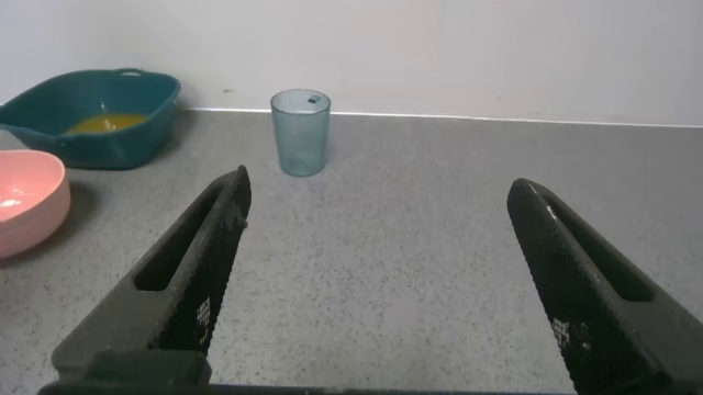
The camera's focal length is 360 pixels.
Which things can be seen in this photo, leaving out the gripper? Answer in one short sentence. A translucent bluish cup, a teal container with something yellow in it, and part of a pink bowl are on a speckled grey surface.
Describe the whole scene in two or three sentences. Two dark gripper fingers reach in from the bottom left and bottom right over a speckled grey surface that meets a plain pale wall. A translucent bluish cup stands near the wall, and a teal container and a pink bowl sit at the left edge. Nothing is held between the fingers, and the right side of the surface is clear.
Any idea how wide the cup located at (x=301, y=131) is? Round it. 7 cm
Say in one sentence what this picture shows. The picture shows a gripper's two dark fingers over a speckled grey countertop, with a cup and a couple of containers toward the left and back.
